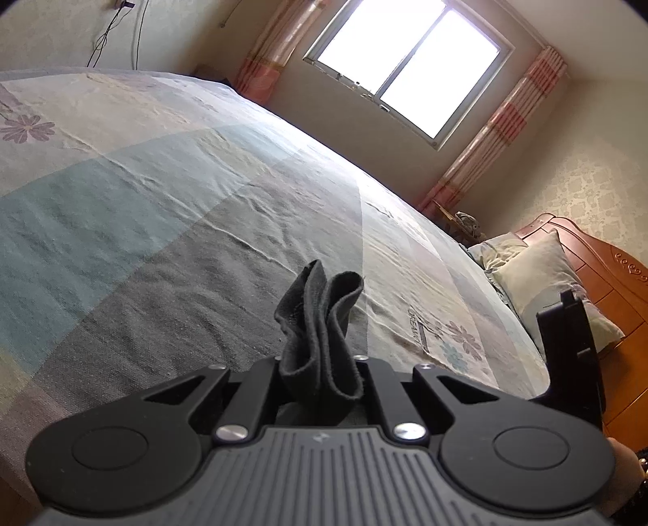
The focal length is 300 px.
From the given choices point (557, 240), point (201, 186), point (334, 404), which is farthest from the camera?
point (557, 240)

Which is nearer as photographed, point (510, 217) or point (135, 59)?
point (135, 59)

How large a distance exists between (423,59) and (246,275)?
109.01 inches

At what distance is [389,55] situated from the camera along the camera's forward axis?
6.863 feet

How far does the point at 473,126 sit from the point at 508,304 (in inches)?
72.08

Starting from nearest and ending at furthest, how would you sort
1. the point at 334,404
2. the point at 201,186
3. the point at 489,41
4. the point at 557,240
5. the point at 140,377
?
the point at 334,404
the point at 140,377
the point at 201,186
the point at 557,240
the point at 489,41

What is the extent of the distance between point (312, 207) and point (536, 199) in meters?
2.158

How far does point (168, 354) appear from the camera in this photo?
19.0 centimetres

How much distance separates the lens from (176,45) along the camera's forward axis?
4.711 feet

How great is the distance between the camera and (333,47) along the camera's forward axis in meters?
2.111

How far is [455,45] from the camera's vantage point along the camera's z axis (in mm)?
1936

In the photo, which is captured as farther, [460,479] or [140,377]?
[140,377]

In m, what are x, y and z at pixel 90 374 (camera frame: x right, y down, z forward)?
(-0.146, 0.064, 0.141)

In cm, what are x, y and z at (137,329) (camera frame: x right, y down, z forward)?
(-13.3, 4.1, 18.8)

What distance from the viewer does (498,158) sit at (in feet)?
7.360

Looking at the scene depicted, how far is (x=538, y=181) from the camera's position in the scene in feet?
6.190

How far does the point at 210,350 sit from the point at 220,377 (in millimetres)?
149

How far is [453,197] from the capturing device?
7.878 ft

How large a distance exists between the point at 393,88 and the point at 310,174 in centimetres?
213.3

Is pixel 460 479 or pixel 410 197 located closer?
pixel 460 479

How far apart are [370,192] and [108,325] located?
1018 mm

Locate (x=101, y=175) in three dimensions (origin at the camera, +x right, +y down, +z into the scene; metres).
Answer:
(-0.259, -0.115, 0.272)

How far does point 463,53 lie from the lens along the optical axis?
196.0cm
